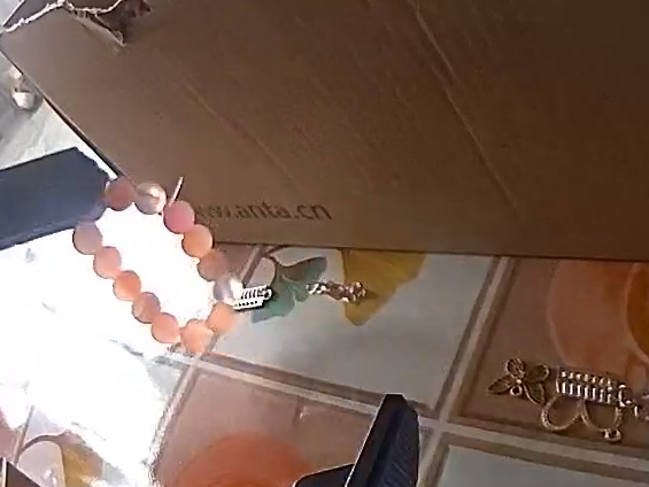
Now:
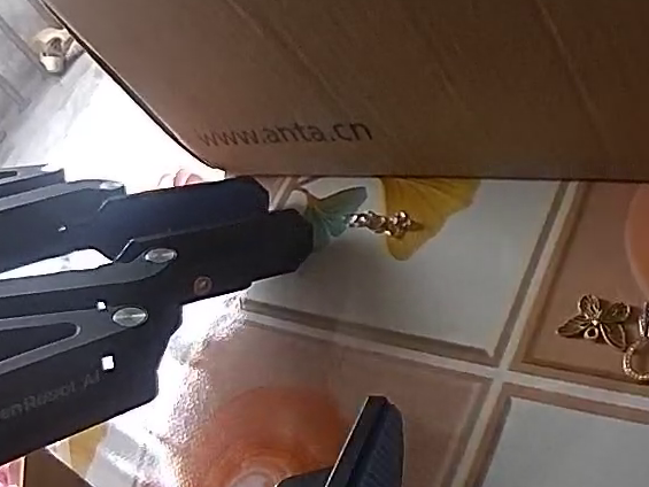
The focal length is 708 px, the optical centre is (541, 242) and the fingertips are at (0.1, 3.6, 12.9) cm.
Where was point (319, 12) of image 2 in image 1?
[281, 118]
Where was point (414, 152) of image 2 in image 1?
[366, 229]
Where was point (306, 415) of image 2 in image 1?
[273, 460]
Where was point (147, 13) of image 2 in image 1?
[131, 107]
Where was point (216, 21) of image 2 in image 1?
[193, 118]
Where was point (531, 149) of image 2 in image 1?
[465, 231]
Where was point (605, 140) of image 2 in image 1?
[526, 224]
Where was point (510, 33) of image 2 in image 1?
[441, 142]
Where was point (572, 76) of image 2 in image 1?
[495, 176]
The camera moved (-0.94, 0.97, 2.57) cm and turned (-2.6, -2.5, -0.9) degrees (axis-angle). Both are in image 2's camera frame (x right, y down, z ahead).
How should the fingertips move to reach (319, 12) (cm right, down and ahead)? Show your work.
Match in image 1: (281, 118)
Lens distortion: too large to triangulate
Estimated depth ≈ 13.9 cm
Right of the camera ≈ -4.7 cm
Down from the camera ≈ -4.9 cm
Offset = (right, down, depth) - fingertips = (-4.7, -4.9, 13.9) - (0.1, 3.6, 12.9) = (-4.8, -8.5, 1.0) cm
Between the fingers? no
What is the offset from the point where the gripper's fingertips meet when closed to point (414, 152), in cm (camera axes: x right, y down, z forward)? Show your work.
Match in image 1: (366, 229)
Lens distortion: small
Without the rotation = (366, 229) rotated by (2.6, 2.5, 0.9) degrees = (399, 195)
Shift in y = 195 - 152 = 43 px
Pixels from centre = 195 - 242 = -47 px
Depth = (focal length · move down - pixels from centre · move ahead) / shift = (708 · 0.97 - (-47) · 2.57) / 43 = (686.76 - (-120.79)) / 43 = 807.55 / 43 = 18.8 cm
Right of the camera = (x - centre x) · depth / focal length = (414 - 541) · 18.8 / 708 = -3.4 cm
Down from the camera = (y - centre y) · depth / focal length = (152 - 242) · 18.8 / 708 = -2.4 cm
Offset = (right, down, depth) - fingertips = (-3.4, -2.4, 18.8) - (0.1, 3.6, 12.9) = (-3.5, -6.0, 5.9) cm
Between the fingers? no
